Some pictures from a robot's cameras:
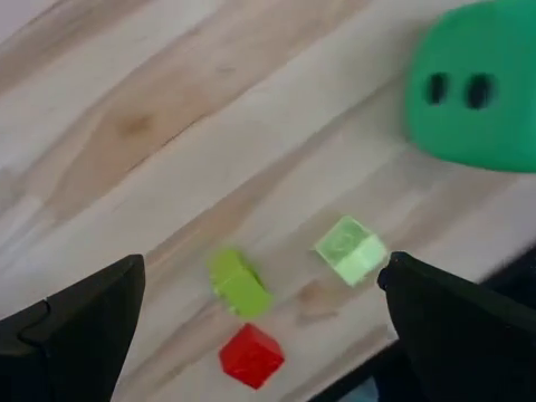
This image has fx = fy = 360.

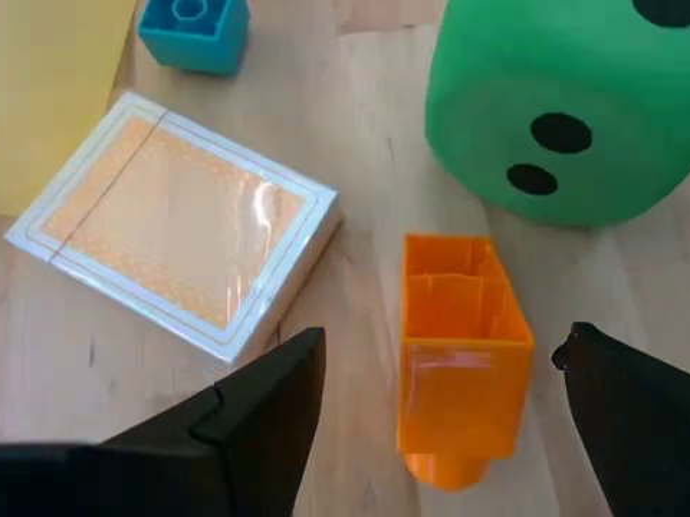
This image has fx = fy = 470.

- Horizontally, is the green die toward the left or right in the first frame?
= right
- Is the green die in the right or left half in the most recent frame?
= right
